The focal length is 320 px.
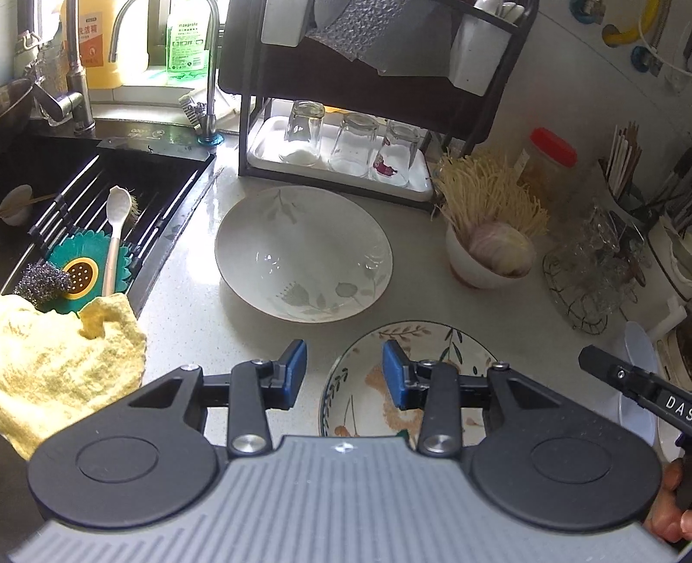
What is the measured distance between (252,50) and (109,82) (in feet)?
1.416

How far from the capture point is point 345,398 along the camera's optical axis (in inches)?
9.96

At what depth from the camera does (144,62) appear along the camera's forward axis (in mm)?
497

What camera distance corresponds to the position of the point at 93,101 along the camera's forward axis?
1.556 ft

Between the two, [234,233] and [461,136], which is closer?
[234,233]

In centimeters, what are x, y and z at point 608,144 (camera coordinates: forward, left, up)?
(44.5, -52.4, 25.4)

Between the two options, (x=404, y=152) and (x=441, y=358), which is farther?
(x=404, y=152)

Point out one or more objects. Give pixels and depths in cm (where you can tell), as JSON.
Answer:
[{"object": "noodle bowl", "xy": [489, 251], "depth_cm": 32.2}, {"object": "floral plate", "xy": [368, 390], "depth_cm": 26.7}, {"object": "yellow cloth", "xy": [56, 360]}, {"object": "sink", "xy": [87, 195], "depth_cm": 41.1}]

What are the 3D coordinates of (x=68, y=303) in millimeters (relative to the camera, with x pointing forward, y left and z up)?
(317, 376, -43)

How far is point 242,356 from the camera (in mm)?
275

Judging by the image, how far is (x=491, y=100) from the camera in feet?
1.060

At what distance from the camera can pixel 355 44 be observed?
0.969ft

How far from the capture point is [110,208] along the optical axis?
0.398 meters

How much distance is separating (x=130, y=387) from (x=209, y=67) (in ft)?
1.377

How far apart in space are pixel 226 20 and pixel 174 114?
0.242 meters

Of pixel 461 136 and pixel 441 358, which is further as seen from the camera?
pixel 461 136

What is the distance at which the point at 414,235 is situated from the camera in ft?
1.417

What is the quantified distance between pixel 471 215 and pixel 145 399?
35.3 cm
